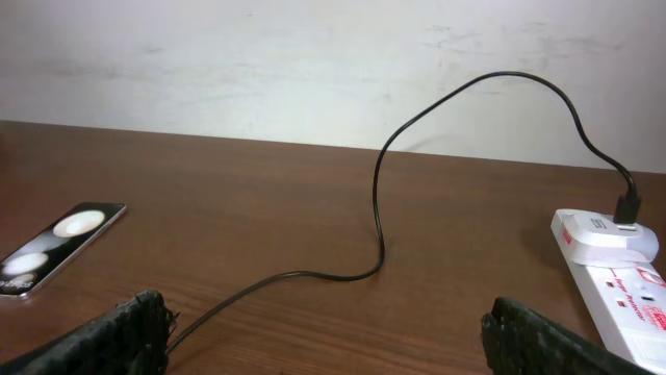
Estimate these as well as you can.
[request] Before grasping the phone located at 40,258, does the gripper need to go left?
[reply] yes
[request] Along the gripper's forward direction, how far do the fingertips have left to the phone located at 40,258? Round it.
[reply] 9in
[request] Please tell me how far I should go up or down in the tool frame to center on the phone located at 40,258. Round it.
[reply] 6in down
